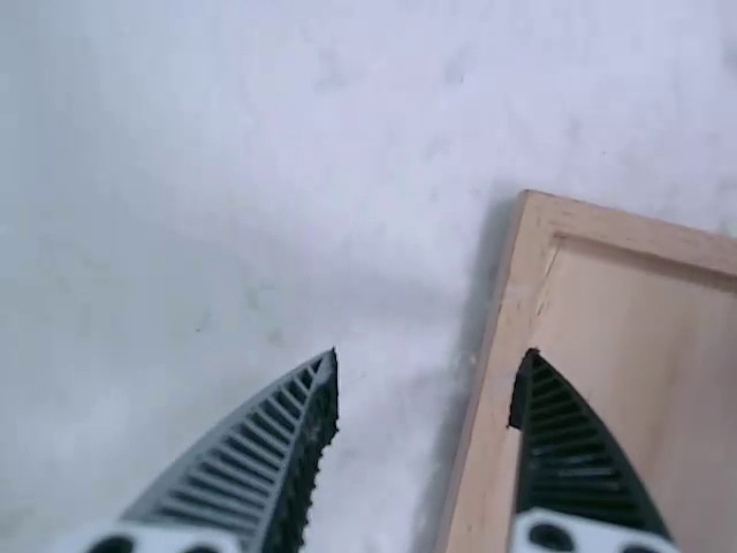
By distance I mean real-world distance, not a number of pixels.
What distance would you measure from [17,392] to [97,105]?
84mm

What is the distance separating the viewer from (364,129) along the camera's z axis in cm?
14.4

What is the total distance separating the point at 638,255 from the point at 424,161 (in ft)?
0.211

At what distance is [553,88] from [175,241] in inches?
4.44

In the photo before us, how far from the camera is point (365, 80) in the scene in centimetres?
14.3

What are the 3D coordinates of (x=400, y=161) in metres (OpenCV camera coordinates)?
(0.009, -0.032, 0.144)

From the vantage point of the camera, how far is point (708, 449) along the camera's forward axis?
0.489 ft

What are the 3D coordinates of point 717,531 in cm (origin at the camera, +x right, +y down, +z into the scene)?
(10.2, 7.4, 15.0)

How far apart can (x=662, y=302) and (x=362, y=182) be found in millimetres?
90

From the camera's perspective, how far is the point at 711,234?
0.469 ft

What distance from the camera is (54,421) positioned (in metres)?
0.148

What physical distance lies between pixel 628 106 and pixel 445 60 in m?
0.052

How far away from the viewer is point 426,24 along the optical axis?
0.142 meters

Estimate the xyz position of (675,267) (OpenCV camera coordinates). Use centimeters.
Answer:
(8.5, -0.3, 14.5)

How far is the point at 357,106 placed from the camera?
14.3 centimetres

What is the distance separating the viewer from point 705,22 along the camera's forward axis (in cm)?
14.3

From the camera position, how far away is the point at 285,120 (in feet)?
0.471

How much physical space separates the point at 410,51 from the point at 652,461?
134mm
